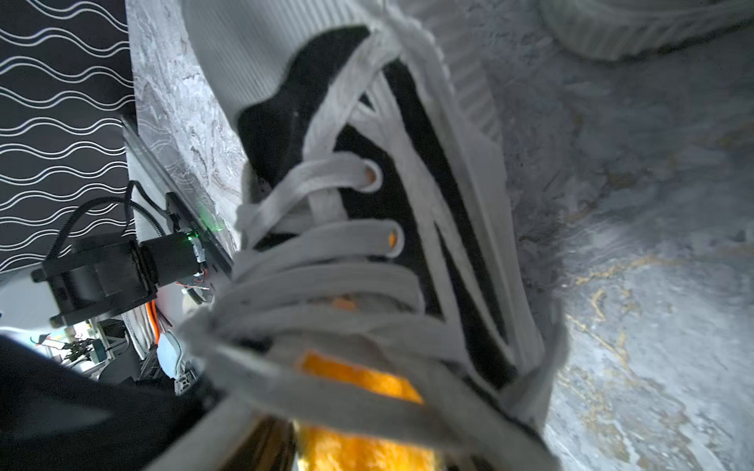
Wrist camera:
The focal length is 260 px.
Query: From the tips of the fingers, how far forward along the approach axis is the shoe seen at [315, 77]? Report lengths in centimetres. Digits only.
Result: 1.6
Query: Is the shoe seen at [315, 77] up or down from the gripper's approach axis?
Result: up
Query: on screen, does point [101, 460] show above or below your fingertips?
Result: below
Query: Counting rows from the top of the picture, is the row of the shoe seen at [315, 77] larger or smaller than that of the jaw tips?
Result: smaller
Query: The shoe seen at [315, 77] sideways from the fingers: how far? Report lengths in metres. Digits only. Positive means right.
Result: -0.014
